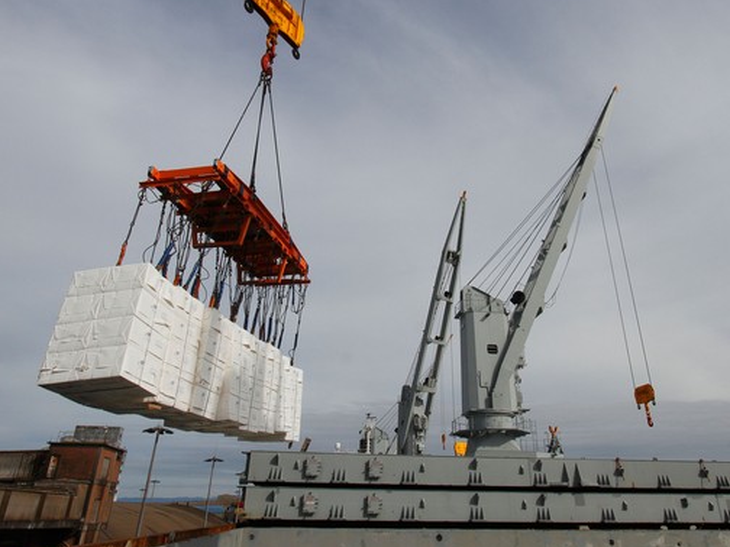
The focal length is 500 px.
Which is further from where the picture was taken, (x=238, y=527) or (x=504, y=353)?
(x=504, y=353)

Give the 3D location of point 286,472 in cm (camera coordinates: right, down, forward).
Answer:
(-169, 429, 1113)

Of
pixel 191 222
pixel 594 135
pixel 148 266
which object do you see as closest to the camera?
pixel 148 266

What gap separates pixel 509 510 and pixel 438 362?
9692mm

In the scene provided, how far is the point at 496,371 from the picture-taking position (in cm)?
1426

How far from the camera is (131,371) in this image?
923cm

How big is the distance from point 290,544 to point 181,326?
4970mm

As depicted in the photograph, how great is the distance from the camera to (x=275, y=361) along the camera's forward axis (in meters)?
15.5

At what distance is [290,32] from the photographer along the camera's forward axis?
1524 centimetres

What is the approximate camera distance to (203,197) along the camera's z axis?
43.5 feet

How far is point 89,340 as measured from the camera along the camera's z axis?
9433 millimetres

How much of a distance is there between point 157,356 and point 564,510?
923 cm

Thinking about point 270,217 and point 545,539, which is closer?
point 545,539

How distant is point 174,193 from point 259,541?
8.47 meters

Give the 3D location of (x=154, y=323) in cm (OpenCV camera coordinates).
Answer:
(-406, 95, 999)

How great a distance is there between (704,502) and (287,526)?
9.48 m

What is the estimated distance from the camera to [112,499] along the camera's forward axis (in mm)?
26343

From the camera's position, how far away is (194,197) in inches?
533

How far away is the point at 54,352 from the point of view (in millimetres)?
9523

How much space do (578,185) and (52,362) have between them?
1582cm

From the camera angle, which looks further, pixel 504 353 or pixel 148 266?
pixel 504 353

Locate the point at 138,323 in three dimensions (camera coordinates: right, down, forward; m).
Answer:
(-4.15, 0.91, 9.52)

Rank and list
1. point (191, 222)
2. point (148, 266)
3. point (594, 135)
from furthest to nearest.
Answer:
point (594, 135) > point (191, 222) > point (148, 266)
